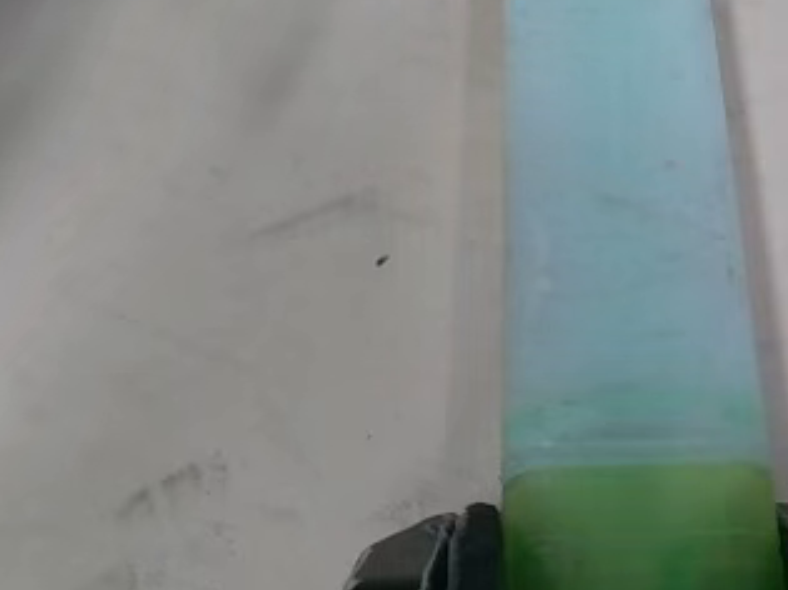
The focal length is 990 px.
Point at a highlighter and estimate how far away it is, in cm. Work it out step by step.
Pixel: (631, 378)
Edge pixels: (506, 394), (761, 390)
Size in the image = sqrt((761 - 506)^2 + (394 - 390)^2) = 255 px
Real size: about 2.5 cm
Depth = focal length * real size / size in the image = 990 * 2.5 / 255 = 9.7 cm
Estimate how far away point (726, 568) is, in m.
0.087
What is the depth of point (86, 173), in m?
0.135
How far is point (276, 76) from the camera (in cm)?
14.2
